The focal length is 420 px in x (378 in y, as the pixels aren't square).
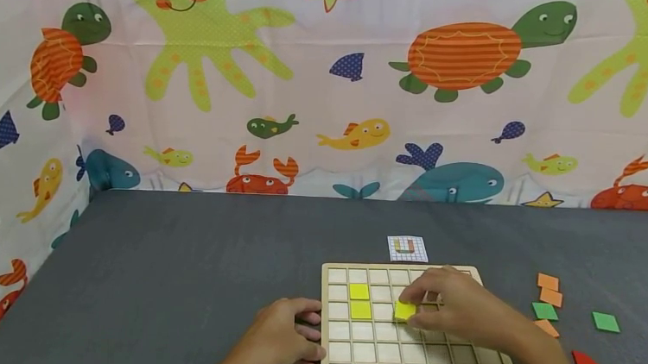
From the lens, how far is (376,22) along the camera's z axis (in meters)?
0.548

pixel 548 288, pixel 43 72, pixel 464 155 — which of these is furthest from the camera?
pixel 464 155

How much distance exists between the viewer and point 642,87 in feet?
1.923

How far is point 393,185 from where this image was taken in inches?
28.96

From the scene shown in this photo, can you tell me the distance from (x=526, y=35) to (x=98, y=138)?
2.267 ft

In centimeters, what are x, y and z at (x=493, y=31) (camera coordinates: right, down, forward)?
(22.4, -22.2, 54.9)

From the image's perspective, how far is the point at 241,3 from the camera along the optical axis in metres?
0.532

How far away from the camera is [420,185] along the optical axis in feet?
2.413

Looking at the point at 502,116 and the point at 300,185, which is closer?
the point at 502,116

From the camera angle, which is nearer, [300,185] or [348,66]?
[348,66]

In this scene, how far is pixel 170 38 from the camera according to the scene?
0.569 m

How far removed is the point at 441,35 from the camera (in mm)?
552

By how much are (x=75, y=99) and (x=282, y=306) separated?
51.2 centimetres

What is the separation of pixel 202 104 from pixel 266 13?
0.191 m

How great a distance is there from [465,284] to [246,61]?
429 mm

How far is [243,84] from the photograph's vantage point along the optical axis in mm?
613

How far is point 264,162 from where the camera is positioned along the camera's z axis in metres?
0.723

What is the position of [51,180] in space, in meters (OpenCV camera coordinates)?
(-0.406, -0.003, 0.608)

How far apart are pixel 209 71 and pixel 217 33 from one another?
0.066 m

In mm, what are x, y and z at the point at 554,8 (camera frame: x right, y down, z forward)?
(287, -242, 519)

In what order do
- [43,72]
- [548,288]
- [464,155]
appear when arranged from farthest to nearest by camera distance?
[464,155]
[548,288]
[43,72]

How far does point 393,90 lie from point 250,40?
0.220m

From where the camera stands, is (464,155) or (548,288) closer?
(548,288)
